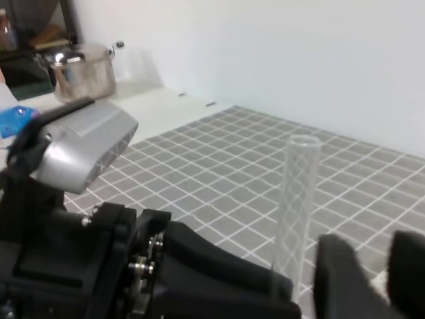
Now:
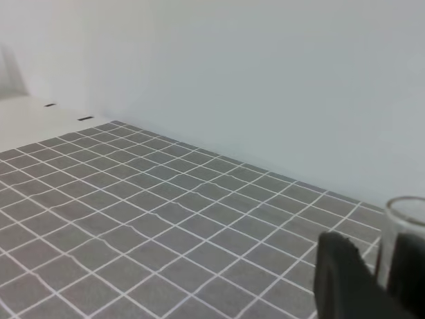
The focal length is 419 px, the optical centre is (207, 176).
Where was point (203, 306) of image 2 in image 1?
[312, 223]
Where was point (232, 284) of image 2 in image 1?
[331, 213]
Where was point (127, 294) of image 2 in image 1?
[265, 216]
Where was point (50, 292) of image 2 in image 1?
[221, 215]
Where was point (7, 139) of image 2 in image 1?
[162, 123]
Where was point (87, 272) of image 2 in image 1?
[239, 205]
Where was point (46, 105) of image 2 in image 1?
[179, 95]
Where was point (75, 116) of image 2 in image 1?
[203, 103]
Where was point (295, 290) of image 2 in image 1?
[372, 217]
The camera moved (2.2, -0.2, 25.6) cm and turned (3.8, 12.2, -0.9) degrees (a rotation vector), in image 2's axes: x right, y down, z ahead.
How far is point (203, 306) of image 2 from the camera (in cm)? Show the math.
In image 1: (312, 223)
Lens distortion: small
Corrected for the turn = (312, 223) rotated by (-3.8, -12.2, 0.9) degrees = (220, 251)
Disparity in y = 251 − 306 = -55 px
Pixels from centre = 251 − 176 = 75 px
Depth = (focal length × move down − pixels from centre × move ahead) / disparity = (419 × (-0.2) − 75 × 25.6) / (-55) = (-83.8 − 1920) / (-55) = -2003.8 / (-55) = 36.4 cm
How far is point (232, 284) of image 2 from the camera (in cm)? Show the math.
In image 1: (331, 213)
Lens distortion: small
Corrected for the turn = (331, 213) rotated by (-3.8, -12.2, 0.9) degrees = (238, 241)
Disparity in y = 241 − 284 = -43 px
Pixels from centre = 241 − 176 = 65 px
Depth = (focal length × move down − pixels from centre × move ahead) / disparity = (419 × (-0.2) − 65 × 25.6) / (-43) = (-83.8 − 1664) / (-43) = -1747.8 / (-43) = 40.6 cm
